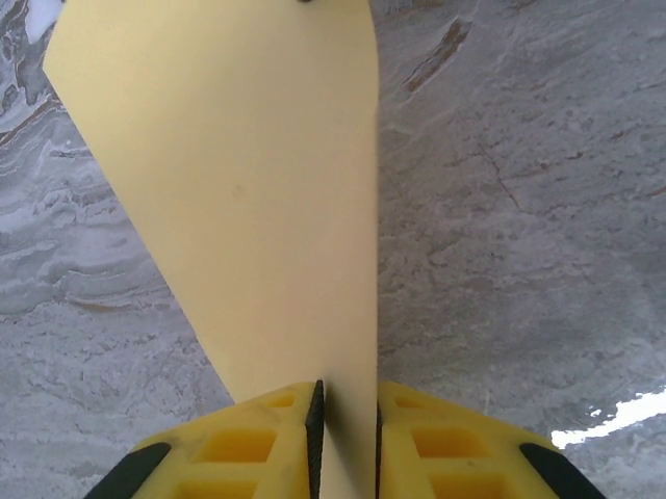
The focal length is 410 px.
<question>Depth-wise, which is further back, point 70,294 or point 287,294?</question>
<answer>point 70,294</answer>
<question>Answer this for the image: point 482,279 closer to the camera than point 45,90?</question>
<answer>yep</answer>
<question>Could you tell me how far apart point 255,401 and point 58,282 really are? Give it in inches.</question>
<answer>4.4 in</answer>
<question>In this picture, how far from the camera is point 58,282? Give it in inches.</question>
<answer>5.8 in</answer>
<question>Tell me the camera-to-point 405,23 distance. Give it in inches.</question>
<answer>4.6 in</answer>
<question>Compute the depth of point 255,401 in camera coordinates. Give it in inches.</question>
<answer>3.1 in</answer>
